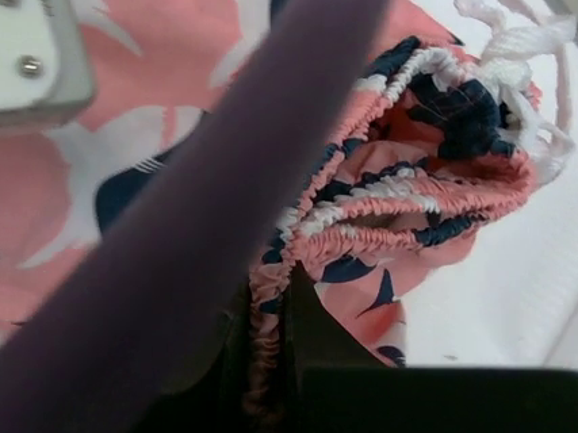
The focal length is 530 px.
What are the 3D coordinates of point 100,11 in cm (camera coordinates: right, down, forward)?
(-10.5, -11.4, 29.2)

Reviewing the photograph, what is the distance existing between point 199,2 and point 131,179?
4.45 inches

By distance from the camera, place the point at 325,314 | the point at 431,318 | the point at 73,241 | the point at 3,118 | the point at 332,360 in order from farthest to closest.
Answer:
the point at 431,318 > the point at 73,241 > the point at 3,118 > the point at 325,314 > the point at 332,360

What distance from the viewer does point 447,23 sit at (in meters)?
0.40

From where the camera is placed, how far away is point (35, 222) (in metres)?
0.29

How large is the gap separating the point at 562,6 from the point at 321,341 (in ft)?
1.56

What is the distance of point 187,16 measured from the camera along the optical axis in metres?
0.31

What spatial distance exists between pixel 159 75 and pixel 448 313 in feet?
0.88

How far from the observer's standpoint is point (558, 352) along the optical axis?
44.5 centimetres

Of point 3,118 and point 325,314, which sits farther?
point 3,118

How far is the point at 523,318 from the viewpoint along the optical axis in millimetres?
434

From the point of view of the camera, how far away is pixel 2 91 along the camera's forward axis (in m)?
0.13

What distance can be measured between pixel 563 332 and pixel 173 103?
37.3 centimetres

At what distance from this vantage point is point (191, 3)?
310 mm

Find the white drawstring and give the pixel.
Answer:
[519, 45]

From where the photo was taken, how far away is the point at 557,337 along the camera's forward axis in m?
0.45

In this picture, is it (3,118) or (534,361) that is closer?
(3,118)

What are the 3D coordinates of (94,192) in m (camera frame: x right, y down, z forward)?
(-0.109, -0.013, 0.298)
